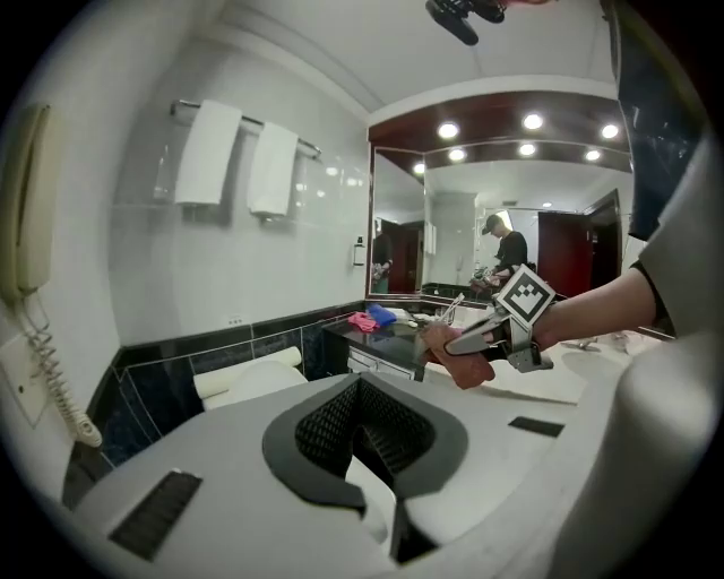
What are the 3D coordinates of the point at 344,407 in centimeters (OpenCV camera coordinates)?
(-0.8, 6.9, 8.5)

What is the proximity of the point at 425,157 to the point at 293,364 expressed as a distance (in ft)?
4.939

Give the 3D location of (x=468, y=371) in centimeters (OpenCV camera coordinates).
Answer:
(18.9, 14.6, 24.7)

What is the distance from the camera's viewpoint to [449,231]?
1072 millimetres

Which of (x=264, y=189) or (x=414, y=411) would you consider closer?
(x=414, y=411)

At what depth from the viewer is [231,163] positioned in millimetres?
427

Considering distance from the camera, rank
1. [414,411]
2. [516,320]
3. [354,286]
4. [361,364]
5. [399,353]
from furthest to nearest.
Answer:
1. [354,286]
2. [361,364]
3. [399,353]
4. [516,320]
5. [414,411]

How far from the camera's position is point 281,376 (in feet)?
1.543

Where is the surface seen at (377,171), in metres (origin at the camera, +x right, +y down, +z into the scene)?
(0.124, -0.778, 1.019)

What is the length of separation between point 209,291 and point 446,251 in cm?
129.6

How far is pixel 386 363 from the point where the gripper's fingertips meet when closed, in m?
0.588

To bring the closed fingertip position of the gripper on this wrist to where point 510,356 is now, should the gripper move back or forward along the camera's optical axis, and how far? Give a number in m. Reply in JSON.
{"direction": "forward", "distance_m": 0.095}

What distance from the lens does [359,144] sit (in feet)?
2.916

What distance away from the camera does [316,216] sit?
74.4cm

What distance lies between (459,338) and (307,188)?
786 mm

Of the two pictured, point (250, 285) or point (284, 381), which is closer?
point (284, 381)

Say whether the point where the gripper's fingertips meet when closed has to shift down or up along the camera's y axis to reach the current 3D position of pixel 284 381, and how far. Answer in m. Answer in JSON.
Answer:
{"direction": "down", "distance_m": 0.244}

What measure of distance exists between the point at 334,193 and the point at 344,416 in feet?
3.005

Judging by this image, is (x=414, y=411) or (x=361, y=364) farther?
(x=361, y=364)

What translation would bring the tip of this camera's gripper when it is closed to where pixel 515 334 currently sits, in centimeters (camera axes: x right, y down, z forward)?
(21.6, 1.5, 8.0)

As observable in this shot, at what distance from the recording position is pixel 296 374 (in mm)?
514

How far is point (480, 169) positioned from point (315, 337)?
1490 mm

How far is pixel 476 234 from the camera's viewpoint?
0.976 metres

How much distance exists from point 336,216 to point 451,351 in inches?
31.25

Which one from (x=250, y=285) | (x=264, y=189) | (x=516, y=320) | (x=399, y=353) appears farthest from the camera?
(x=399, y=353)

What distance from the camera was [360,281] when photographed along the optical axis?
105.0 cm

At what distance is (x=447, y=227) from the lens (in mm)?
1076
